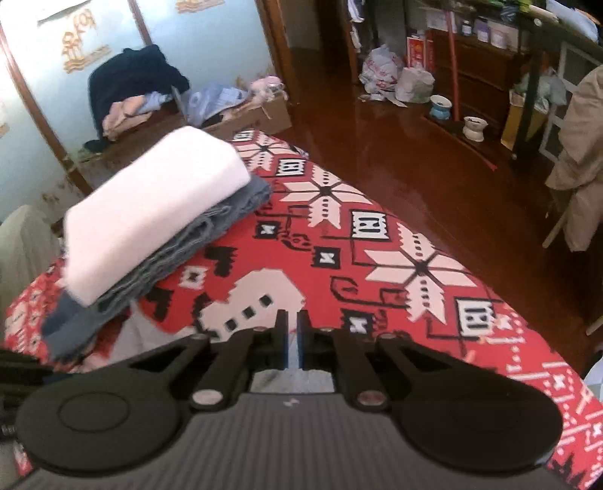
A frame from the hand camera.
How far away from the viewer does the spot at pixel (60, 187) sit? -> 1292 mm
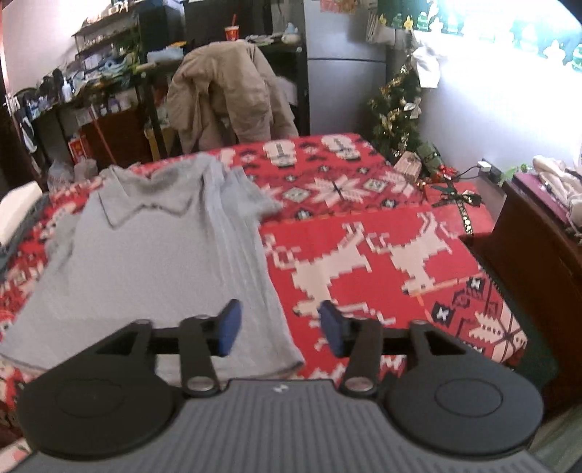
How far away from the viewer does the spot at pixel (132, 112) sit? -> 1518 mm
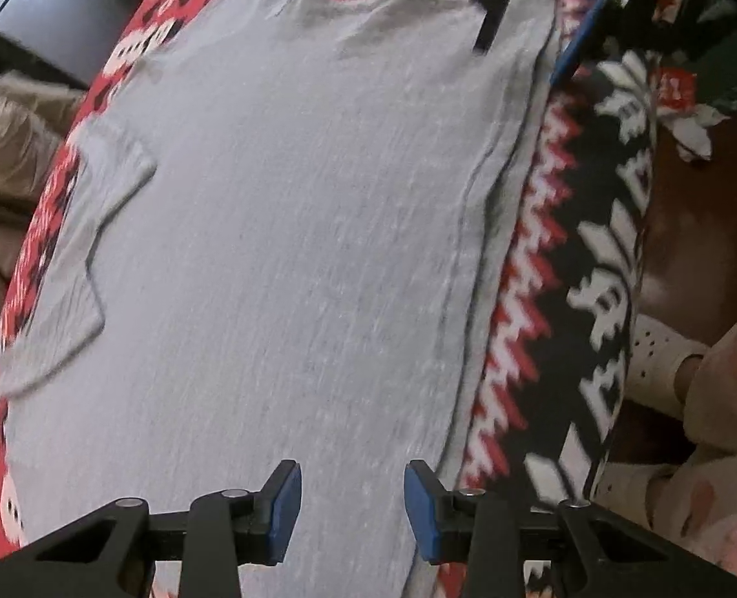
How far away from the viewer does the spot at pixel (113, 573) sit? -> 58 mm
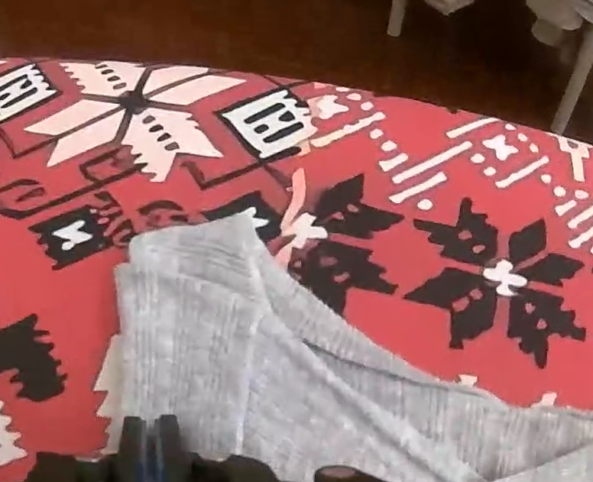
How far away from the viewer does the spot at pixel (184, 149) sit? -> 242 mm
